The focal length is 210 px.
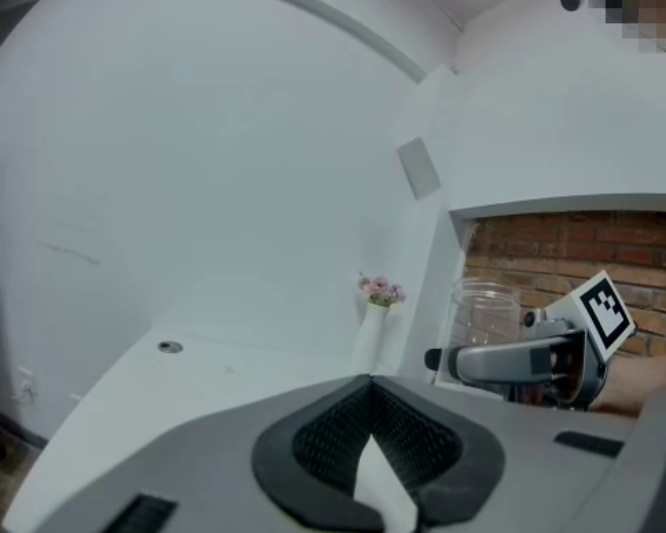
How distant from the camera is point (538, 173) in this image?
1.316 feet

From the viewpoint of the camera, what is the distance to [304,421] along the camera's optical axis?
0.215 feet

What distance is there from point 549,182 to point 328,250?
2.362ft

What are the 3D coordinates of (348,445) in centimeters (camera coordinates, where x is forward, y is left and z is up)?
(7.9, -0.4, -8.5)

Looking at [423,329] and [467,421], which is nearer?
[467,421]

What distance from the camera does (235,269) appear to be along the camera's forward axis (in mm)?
612

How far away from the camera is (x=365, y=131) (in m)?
0.716

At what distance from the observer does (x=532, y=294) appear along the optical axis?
46.1cm

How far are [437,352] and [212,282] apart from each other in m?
0.618

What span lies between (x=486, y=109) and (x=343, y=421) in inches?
43.23

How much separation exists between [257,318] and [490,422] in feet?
2.197

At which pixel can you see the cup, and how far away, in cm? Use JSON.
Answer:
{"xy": [484, 320], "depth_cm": 13.1}

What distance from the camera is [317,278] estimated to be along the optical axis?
0.701 m

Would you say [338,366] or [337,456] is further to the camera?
[338,366]

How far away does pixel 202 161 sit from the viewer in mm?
546

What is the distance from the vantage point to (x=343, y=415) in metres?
0.080

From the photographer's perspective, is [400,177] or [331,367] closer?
[331,367]

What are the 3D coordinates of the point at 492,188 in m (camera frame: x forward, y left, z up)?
(0.546, -0.517, 0.272)
